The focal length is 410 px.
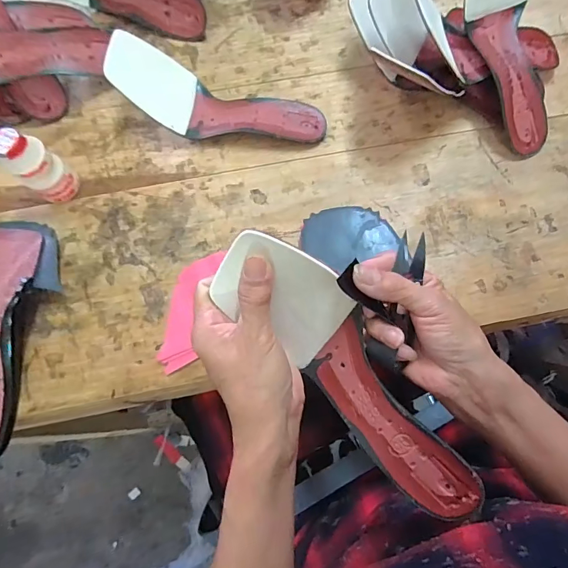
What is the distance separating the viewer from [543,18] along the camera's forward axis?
0.524 metres

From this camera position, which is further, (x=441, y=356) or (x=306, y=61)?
(x=306, y=61)

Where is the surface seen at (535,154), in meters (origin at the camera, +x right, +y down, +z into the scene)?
(0.307, -0.157, 0.457)

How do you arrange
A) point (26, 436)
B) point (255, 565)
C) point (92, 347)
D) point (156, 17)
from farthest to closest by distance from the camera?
point (26, 436), point (156, 17), point (92, 347), point (255, 565)

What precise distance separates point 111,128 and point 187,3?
18.7 cm

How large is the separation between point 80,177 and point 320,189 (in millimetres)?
285

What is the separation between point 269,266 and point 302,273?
0.080ft

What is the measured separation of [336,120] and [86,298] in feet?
1.161

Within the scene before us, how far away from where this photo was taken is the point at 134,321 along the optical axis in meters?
0.465

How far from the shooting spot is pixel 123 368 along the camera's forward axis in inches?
17.72

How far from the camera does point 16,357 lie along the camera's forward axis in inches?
18.07

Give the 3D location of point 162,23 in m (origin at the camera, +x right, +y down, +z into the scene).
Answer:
(-0.150, -0.338, 0.578)

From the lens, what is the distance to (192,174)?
517mm

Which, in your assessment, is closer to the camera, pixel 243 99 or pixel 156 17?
pixel 243 99

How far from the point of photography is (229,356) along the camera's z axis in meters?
0.282

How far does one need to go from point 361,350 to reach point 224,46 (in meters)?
0.471

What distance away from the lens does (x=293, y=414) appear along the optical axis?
11.25 inches

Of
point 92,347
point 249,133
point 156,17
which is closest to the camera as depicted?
point 92,347

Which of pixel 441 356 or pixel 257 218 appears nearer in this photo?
pixel 441 356

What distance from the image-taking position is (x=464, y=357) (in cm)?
26.4

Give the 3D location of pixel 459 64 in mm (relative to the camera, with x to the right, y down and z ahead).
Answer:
(206, -254, 455)

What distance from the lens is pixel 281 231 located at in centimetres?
47.3

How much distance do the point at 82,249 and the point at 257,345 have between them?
12.39 inches
